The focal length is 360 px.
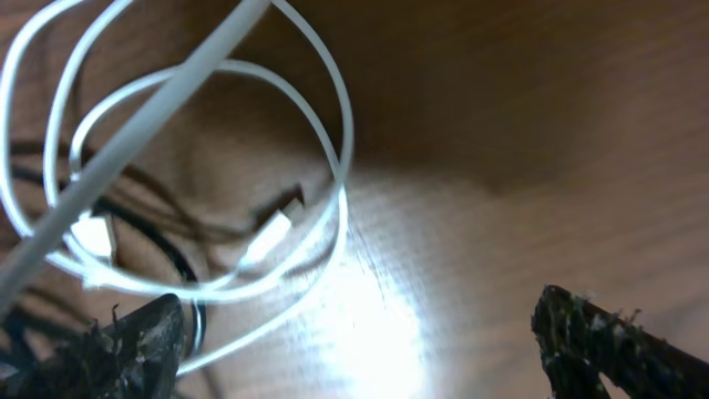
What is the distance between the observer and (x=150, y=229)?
132 mm

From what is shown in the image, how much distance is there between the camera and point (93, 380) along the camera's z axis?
6.3cm

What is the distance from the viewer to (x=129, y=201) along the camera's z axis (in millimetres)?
129

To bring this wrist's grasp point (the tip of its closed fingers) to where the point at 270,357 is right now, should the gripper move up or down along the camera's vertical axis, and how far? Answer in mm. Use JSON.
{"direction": "down", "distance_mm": 31}

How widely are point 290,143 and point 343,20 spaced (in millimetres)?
43

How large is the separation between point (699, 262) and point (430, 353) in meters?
0.112

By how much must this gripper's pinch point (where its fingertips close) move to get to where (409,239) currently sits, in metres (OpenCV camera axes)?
(0.022, -0.019, 0.040)

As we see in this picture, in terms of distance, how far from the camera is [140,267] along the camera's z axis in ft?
0.446

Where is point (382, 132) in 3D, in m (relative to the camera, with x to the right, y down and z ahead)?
(0.011, -0.023, 0.124)

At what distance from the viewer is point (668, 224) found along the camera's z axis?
0.446ft

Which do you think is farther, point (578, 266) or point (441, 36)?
point (578, 266)

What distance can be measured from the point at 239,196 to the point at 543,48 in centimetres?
11.5

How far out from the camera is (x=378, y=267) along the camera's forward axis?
138 mm

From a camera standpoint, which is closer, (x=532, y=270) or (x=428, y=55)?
(x=428, y=55)

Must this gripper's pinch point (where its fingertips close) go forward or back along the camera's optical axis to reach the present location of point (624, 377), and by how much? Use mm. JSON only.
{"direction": "back", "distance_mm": 29}

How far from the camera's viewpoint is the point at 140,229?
13.2 cm

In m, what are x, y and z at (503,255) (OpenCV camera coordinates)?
(0.059, 0.022, 0.138)

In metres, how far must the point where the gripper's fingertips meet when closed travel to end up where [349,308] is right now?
0.049

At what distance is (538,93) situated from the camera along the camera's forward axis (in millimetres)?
122

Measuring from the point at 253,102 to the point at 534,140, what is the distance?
9.8 cm

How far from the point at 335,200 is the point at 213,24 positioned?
7.0 centimetres

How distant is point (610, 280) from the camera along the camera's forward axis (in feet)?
0.466

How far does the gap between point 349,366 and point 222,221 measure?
0.080 meters

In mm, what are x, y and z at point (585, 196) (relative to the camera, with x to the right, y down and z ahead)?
(87, 0, 132)

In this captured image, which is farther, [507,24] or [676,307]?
[676,307]
